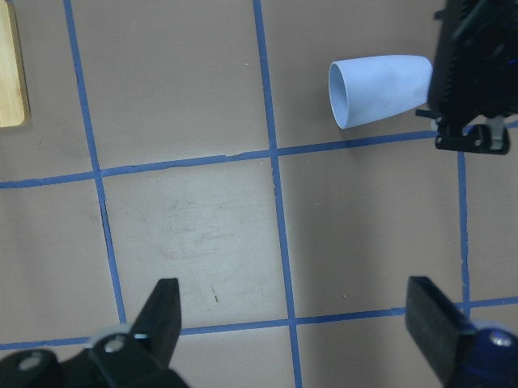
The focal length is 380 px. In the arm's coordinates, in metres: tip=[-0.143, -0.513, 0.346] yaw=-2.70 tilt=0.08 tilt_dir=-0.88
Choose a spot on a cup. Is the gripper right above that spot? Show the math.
Cup: at (371, 88)
Going straight down, the gripper lands at: (285, 189)
Gap right in the picture ≈ 0.093 m
Gap up in the picture ≈ 0.117 m
Picture right, in the arm's axes = (cos(yaw), sin(yaw)) = (cos(-2.70), sin(-2.70)) = (-0.904, -0.427)
Picture up, in the arm's axes = (-sin(yaw), cos(yaw)) = (0.427, -0.904)
Move = gap right × picture right + gap up × picture up = 0.093 × (-0.904, -0.427) + 0.117 × (0.427, -0.904) = (-0.034, -0.145) m
New position = tip + move = (-0.143, -0.513) + (-0.034, -0.145) = (-0.177, -0.658) m
Length of the move = √((-0.034)² + (-0.145)²) = 0.149 m
Lined up (within 0.02 m)? 0.149 ≥ 0.02, so no
